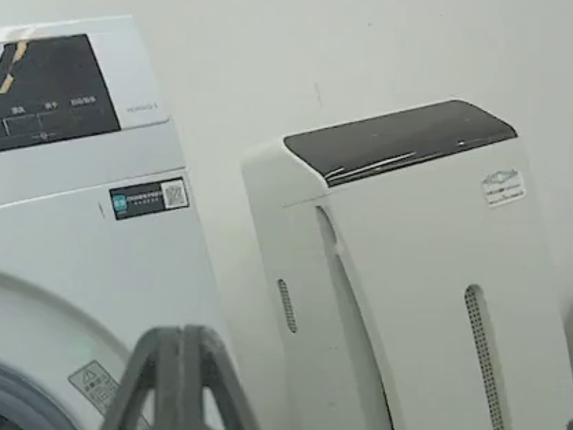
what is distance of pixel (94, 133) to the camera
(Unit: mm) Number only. 519
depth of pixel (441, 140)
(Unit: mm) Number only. 977
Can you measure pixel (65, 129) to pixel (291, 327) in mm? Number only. 546
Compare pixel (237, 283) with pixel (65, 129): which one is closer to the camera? pixel (65, 129)
